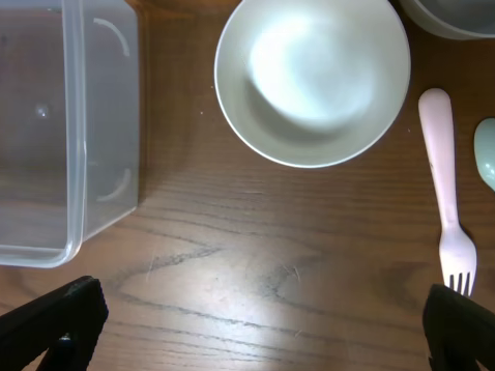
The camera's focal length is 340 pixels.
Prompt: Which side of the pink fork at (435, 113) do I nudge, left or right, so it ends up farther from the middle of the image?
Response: left

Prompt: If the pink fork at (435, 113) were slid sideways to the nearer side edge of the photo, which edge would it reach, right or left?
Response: right

